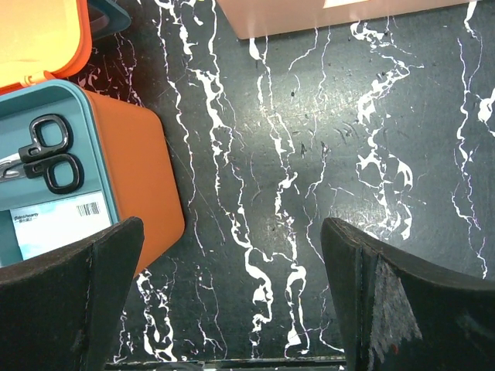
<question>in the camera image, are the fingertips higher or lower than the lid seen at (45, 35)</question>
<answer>Lower.</answer>
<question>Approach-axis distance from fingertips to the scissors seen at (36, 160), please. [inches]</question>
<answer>3.5 in.</answer>
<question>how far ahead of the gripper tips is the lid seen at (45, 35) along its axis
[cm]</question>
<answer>16.9 cm.</answer>
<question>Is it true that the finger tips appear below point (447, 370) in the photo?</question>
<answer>No.</answer>
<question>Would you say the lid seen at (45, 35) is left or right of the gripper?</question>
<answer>Left.</answer>
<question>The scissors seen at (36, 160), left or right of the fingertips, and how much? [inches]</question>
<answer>Left: 6.2 in.</answer>
